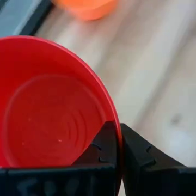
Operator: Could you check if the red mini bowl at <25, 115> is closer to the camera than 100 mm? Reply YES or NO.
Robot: NO.
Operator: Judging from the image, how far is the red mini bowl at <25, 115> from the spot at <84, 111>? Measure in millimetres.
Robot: Estimated: 50 mm.
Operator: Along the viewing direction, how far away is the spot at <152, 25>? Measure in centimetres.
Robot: Looks like 28.6 cm.
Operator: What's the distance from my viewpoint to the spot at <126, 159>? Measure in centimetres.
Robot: It's about 7.9 cm away.
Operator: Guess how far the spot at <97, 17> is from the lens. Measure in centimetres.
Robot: 29.5 cm, roughly.
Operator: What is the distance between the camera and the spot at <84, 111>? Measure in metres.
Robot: Roughly 0.135 m.
